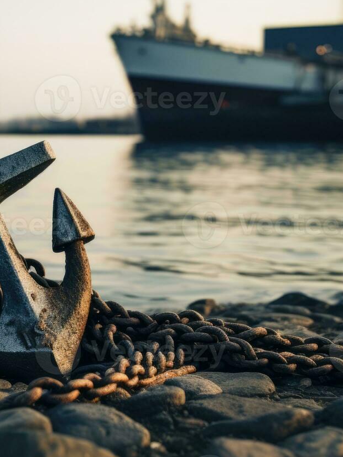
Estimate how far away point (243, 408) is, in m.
2.289
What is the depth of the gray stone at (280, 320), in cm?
443.8
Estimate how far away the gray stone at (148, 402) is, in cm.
230.9
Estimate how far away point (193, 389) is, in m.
2.516
